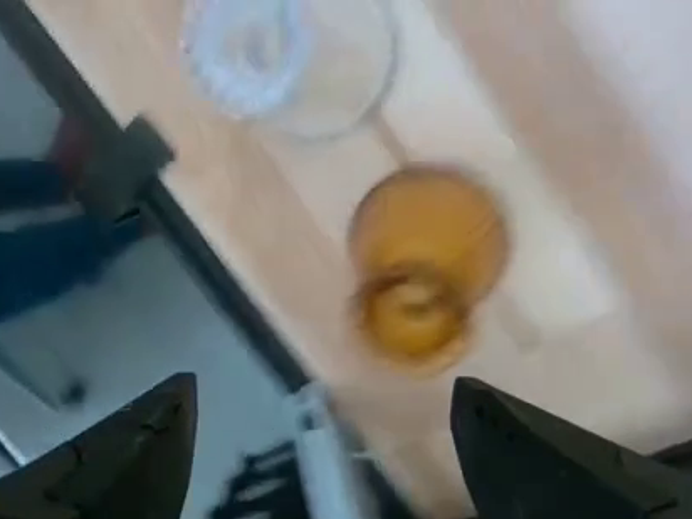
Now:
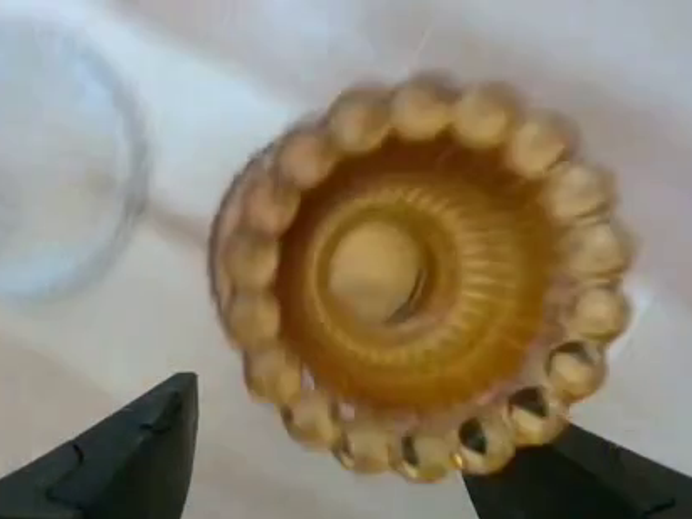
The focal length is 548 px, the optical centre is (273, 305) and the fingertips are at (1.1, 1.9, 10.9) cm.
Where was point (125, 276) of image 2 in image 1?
[344, 148]
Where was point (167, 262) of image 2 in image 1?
[369, 153]
